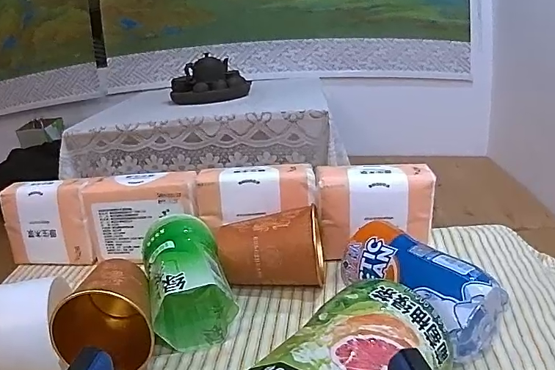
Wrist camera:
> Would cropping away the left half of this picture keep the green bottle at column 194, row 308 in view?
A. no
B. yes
A. no
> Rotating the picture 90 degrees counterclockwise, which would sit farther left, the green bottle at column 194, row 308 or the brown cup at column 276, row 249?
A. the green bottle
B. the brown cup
B. the brown cup
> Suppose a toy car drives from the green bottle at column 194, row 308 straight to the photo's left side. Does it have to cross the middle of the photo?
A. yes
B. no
B. no
